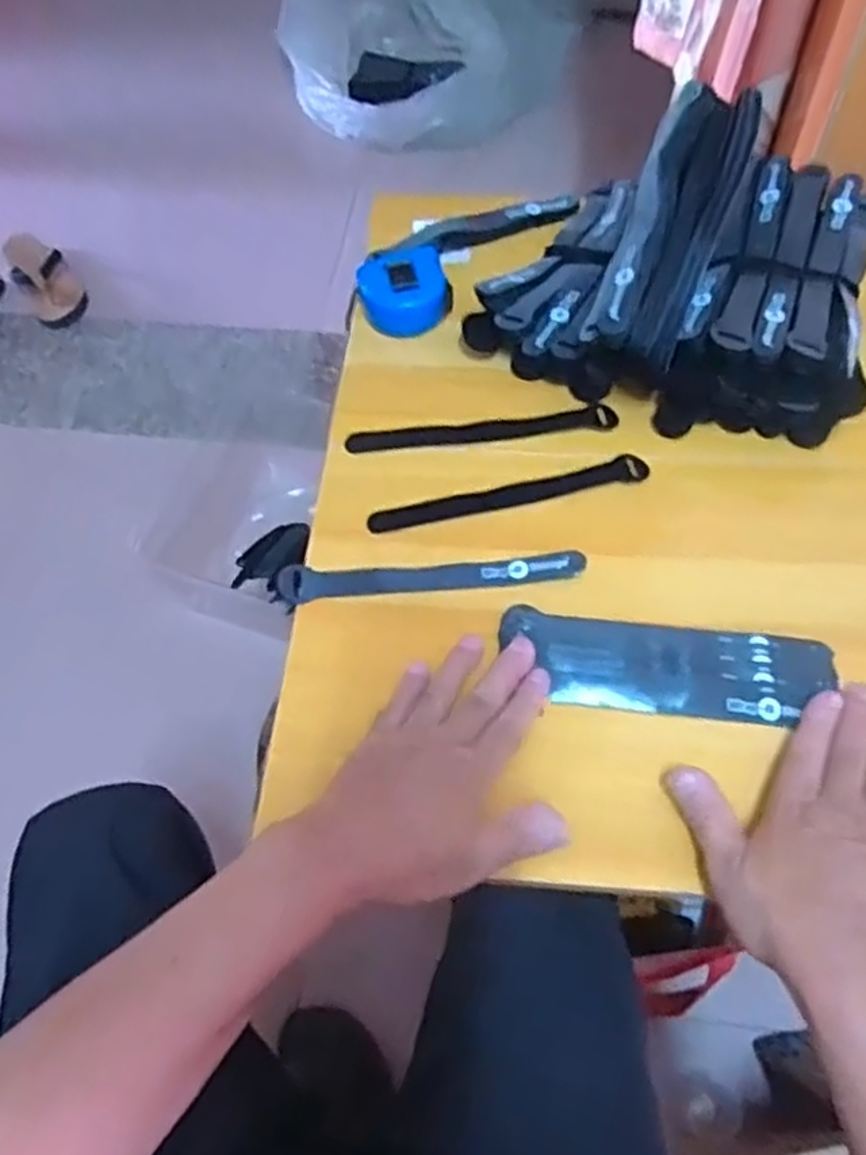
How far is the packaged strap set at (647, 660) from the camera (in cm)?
52.0
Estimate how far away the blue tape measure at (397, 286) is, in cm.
68.3
